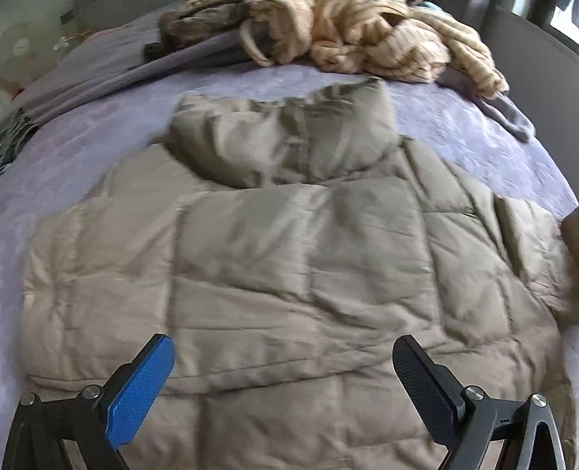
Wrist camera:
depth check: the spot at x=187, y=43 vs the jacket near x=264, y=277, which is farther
The spot at x=187, y=43.
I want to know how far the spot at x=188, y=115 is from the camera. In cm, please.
23.1 centimetres.
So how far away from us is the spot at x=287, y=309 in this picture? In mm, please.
161 millimetres.
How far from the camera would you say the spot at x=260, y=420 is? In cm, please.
13.0 centimetres.
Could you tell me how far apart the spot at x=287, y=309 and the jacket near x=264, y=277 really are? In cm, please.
2.6 centimetres.
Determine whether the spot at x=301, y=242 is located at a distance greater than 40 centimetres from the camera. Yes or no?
No.
